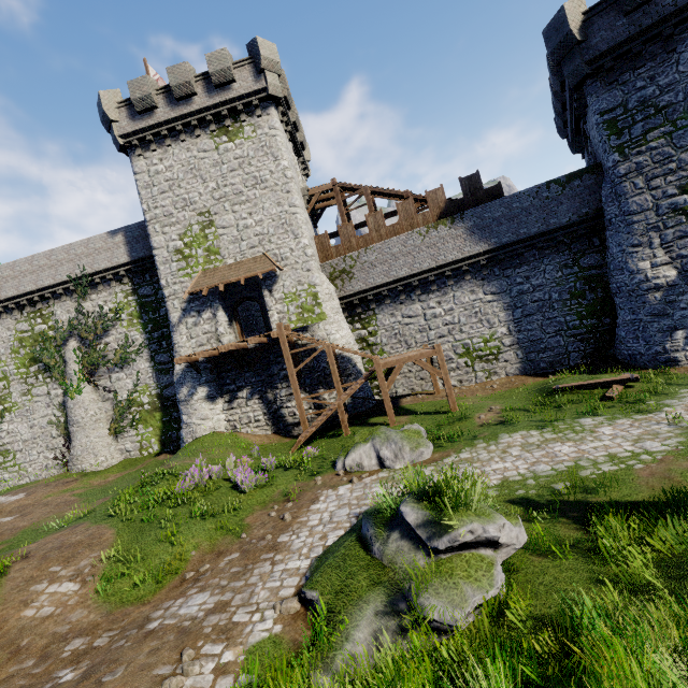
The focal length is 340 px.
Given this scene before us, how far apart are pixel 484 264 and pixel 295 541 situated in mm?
17501

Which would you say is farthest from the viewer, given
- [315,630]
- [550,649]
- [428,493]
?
[428,493]

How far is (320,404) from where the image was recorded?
20078 mm

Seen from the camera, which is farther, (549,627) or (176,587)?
(176,587)

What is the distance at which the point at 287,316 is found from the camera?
2094 centimetres

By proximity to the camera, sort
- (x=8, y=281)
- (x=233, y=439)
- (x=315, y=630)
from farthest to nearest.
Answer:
1. (x=8, y=281)
2. (x=233, y=439)
3. (x=315, y=630)

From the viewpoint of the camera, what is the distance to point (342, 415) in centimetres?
1702

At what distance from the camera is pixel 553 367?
1938cm

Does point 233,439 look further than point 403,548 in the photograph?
Yes

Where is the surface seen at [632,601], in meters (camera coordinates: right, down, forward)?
(3.68, 3.28, 4.38)

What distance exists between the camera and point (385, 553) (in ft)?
20.2

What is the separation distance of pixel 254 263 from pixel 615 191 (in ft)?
62.1

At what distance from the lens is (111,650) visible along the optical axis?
239 inches

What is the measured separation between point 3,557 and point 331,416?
1368cm

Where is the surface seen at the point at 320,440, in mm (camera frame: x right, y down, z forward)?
(-1204, 5013, 17922)

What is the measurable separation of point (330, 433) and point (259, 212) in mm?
13888

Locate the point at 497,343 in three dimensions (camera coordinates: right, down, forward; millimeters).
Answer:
(9025, -32, 20266)

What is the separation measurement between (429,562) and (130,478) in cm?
2142

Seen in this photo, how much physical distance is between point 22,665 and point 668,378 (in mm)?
20867

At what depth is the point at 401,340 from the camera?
2212 cm

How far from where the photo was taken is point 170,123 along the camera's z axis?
69.6 feet

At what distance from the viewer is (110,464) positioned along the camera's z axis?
24281mm

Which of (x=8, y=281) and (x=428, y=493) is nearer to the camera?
(x=428, y=493)
